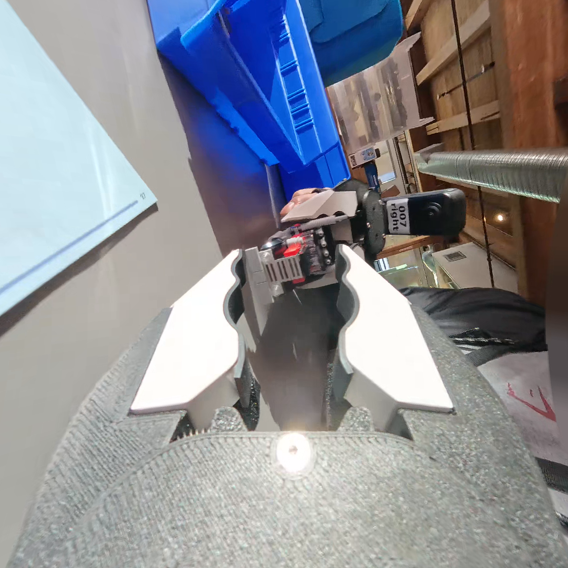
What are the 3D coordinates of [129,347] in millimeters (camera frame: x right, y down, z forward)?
(-65, 26, 112)

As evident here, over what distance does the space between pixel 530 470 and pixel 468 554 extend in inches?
0.95

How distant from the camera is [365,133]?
149.9cm

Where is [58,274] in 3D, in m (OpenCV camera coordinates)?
(-0.080, -0.004, 0.095)

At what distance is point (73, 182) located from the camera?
10.7 centimetres

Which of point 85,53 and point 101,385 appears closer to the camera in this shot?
point 101,385

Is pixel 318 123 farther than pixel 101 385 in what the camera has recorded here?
Yes

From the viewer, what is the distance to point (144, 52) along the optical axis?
0.570 ft

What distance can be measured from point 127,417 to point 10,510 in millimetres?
45

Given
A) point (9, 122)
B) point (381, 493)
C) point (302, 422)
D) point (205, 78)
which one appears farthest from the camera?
point (302, 422)

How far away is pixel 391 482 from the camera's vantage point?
46mm

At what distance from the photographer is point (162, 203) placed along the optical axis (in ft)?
0.498

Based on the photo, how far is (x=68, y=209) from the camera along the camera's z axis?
102 mm

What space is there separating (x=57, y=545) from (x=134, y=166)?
150mm

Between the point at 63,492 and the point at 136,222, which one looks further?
the point at 136,222

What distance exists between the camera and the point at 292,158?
321mm

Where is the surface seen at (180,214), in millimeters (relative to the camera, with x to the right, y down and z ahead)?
(-65, -44, 163)

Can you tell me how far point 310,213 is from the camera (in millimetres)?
211

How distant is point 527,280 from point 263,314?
4.747m

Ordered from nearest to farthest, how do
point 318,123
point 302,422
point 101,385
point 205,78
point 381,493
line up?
point 381,493
point 101,385
point 205,78
point 302,422
point 318,123

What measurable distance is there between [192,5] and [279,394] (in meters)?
0.287

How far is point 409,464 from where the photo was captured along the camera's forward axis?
4.8cm

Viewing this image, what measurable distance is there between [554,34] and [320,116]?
411.3 centimetres
